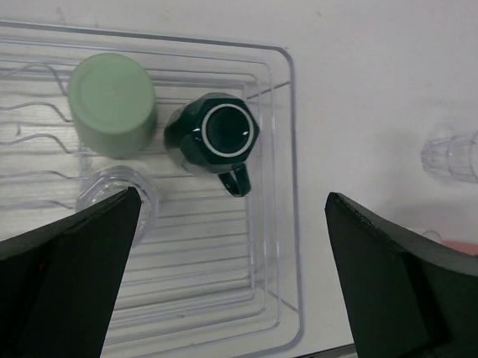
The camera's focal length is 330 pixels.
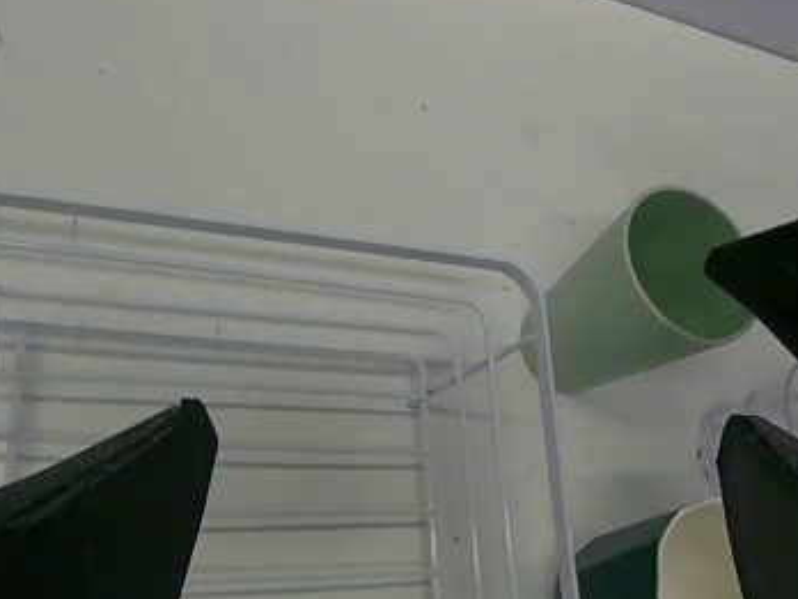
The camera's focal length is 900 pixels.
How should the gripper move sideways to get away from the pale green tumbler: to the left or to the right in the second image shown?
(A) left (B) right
A

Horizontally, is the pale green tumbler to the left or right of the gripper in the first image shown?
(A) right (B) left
B

